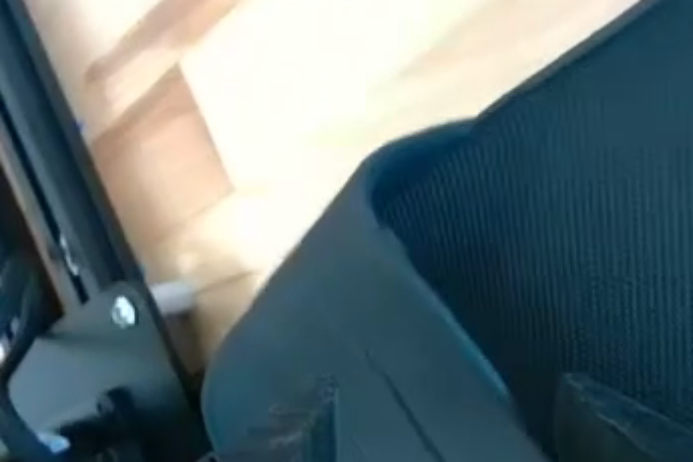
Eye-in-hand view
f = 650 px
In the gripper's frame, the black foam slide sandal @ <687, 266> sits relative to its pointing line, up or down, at 2.1 cm up.
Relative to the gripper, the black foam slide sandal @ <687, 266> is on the right.
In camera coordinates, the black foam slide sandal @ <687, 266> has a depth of 11.2 cm.
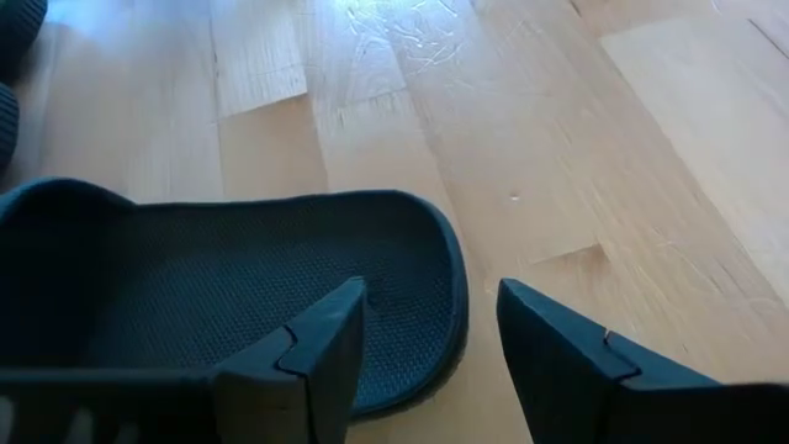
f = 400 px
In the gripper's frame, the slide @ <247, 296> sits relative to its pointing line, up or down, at 1.5 cm down.
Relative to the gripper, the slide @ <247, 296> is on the left.
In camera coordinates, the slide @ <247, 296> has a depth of 13.9 cm.
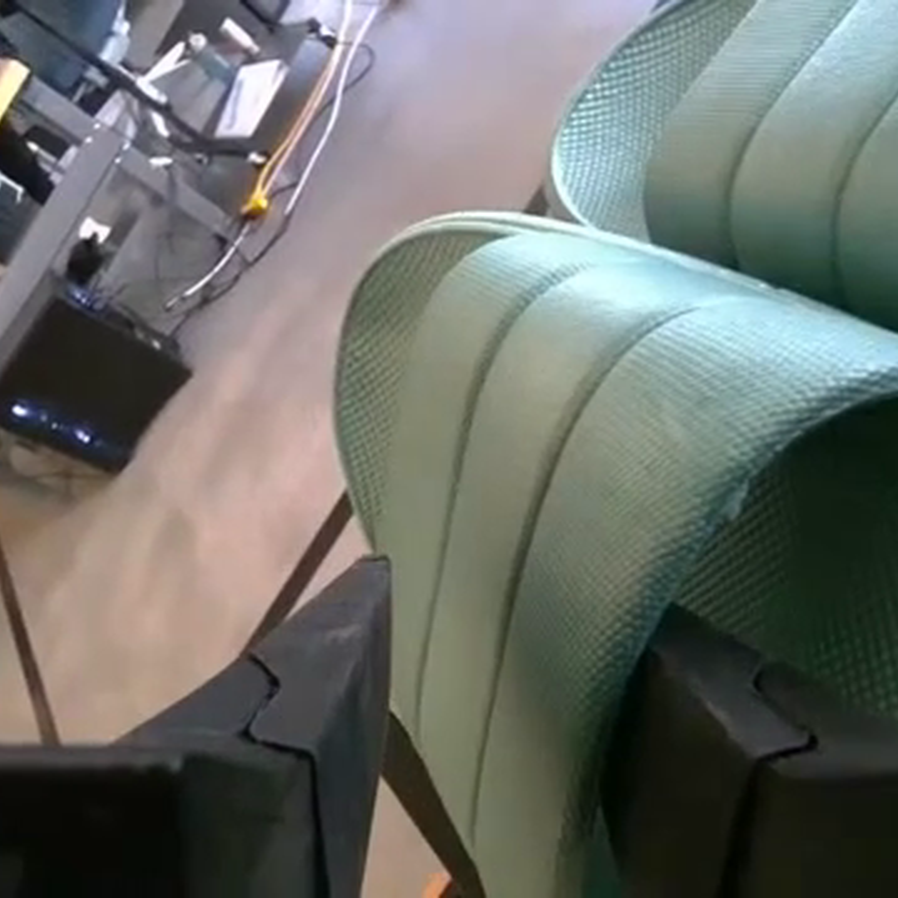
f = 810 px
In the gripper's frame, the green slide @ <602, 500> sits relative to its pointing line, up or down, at 1.9 cm up.
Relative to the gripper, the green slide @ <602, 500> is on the right.
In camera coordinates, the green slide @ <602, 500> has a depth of 9.2 cm.
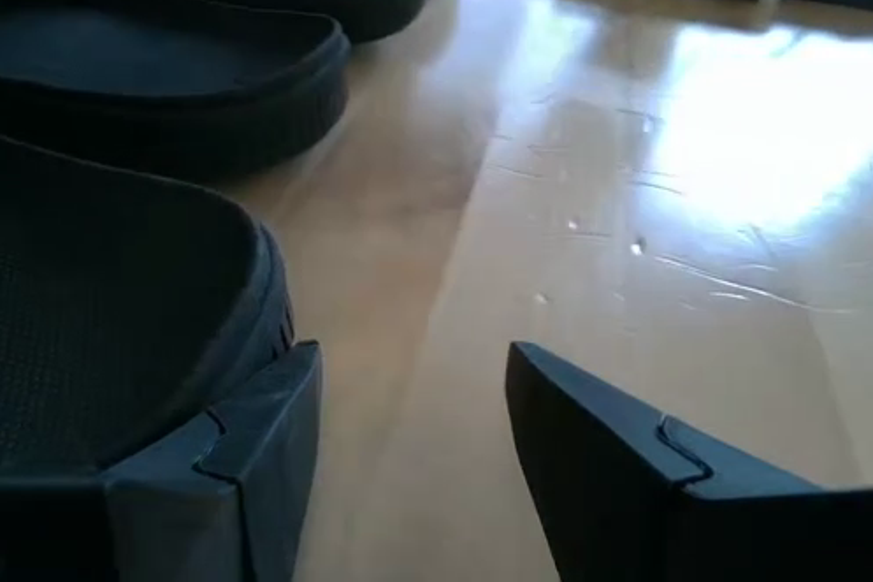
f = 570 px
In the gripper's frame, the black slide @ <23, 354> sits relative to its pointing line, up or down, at 0.5 cm up.
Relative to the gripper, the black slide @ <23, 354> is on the left.
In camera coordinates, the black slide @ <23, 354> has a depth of 10.5 cm.
